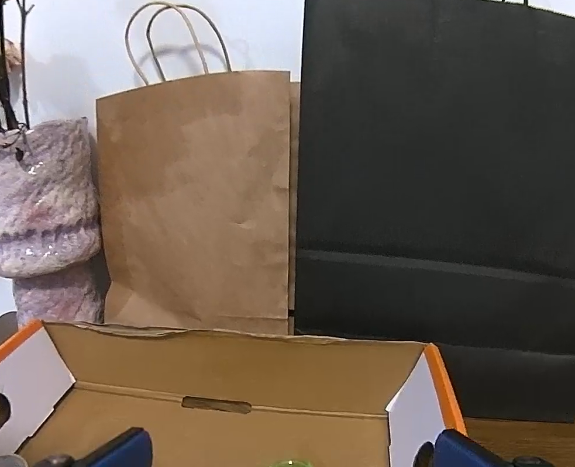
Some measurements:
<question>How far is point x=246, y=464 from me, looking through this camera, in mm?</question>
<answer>268 mm</answer>
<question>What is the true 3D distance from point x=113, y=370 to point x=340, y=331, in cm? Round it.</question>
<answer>20 cm</answer>
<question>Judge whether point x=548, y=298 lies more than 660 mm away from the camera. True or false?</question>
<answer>false</answer>
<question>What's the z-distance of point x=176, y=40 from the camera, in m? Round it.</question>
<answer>0.41 m</answer>
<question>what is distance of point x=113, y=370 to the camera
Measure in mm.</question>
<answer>341 mm</answer>
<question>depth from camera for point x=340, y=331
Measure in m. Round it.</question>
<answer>0.33 m</answer>
